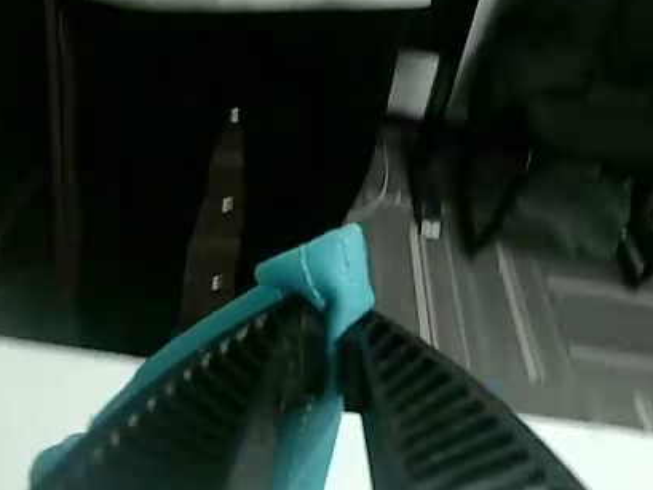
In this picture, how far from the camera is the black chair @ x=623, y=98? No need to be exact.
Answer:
178 centimetres.
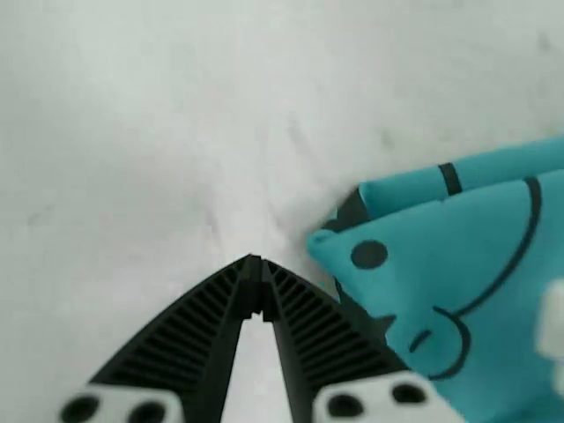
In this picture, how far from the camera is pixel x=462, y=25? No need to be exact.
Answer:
13 centimetres.
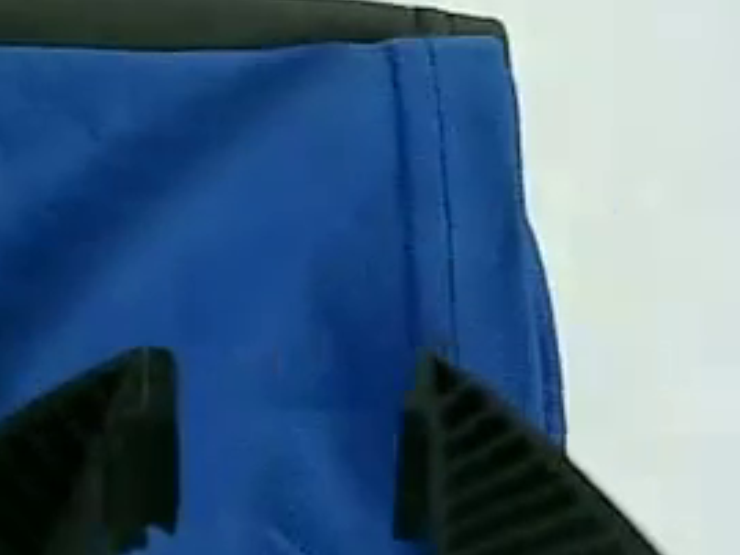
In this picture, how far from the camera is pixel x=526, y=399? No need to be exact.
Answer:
21 centimetres.
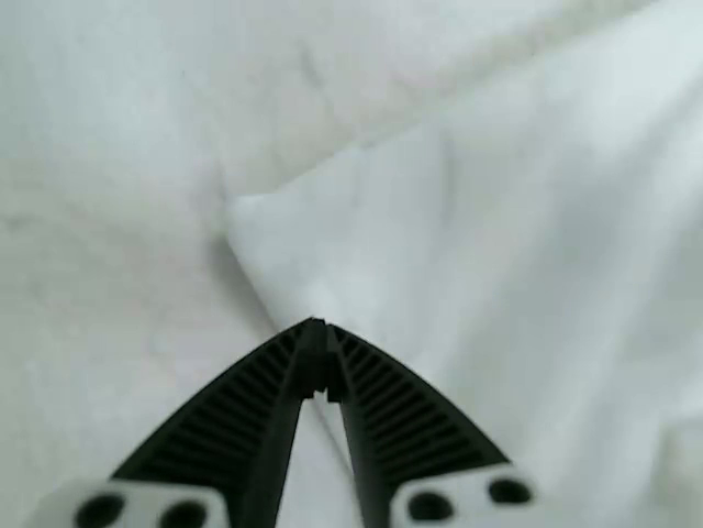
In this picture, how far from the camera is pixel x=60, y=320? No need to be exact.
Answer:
16 centimetres.
